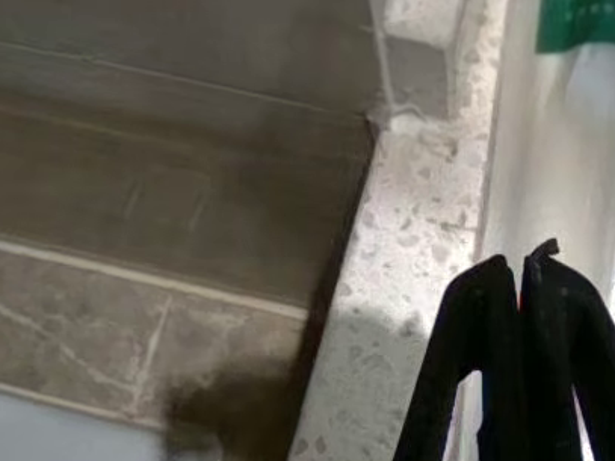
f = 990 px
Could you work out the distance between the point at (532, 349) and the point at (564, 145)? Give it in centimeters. A straight line from the point at (532, 349) to the point at (564, 145) would be 12.9 centimeters long.
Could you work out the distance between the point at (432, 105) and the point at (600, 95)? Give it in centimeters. A straight line from the point at (432, 105) to the point at (600, 95) would be 4.1 centimeters long.
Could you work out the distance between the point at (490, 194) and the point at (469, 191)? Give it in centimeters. A straight line from the point at (490, 194) to the point at (469, 191) would be 1.0 centimeters long.
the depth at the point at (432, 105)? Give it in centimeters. The point at (432, 105) appears at a camera distance of 24.4 centimeters.
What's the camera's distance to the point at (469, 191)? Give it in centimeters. From where the picture was taken, the point at (469, 191) is about 24.5 centimeters away.
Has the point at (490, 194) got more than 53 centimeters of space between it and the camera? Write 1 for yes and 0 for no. 0
